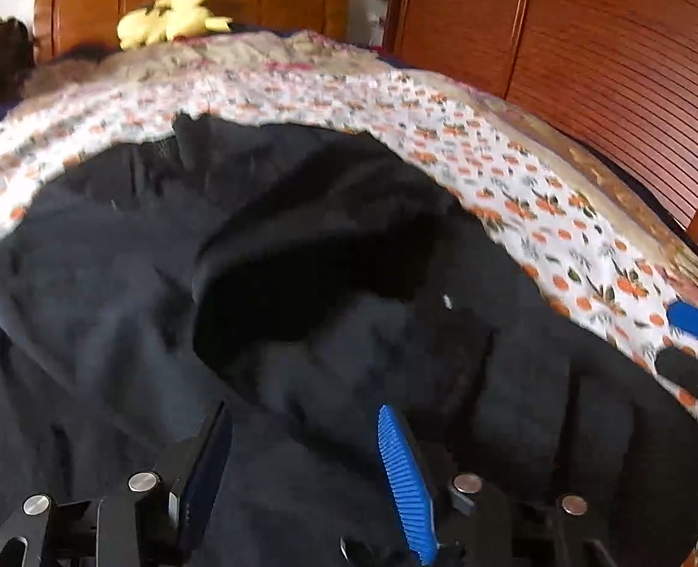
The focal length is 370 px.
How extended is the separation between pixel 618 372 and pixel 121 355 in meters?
0.318

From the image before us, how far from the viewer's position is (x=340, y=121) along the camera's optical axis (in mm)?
601

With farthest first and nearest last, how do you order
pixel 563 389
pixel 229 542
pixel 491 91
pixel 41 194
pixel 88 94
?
1. pixel 491 91
2. pixel 88 94
3. pixel 41 194
4. pixel 563 389
5. pixel 229 542

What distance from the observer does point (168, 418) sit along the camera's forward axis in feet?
0.511

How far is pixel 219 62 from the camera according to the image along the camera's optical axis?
1.076 metres

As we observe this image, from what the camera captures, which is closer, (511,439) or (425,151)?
(511,439)

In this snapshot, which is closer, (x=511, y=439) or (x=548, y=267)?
(x=511, y=439)

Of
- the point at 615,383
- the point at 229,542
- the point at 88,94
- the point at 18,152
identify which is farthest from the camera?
the point at 88,94

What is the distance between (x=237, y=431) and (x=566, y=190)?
1.851ft

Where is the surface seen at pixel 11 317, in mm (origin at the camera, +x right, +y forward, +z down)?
(-221, 170, 17)

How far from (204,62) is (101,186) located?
1.004 metres

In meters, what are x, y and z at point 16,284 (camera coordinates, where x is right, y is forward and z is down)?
(-0.244, 0.195, -0.006)

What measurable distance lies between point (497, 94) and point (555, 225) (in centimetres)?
79.6

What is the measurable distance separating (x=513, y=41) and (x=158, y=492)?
126.1cm

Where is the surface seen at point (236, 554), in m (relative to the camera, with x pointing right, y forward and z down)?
(-0.044, 0.121, 0.113)

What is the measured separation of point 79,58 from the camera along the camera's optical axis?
100.5cm

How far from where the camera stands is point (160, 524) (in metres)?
0.056

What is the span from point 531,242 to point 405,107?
1.589 ft

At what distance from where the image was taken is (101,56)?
3.458ft

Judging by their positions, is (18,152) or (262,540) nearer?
(262,540)

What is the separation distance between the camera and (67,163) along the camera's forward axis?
1.290ft

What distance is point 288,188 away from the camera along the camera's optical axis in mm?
304

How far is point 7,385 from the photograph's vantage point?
145 millimetres
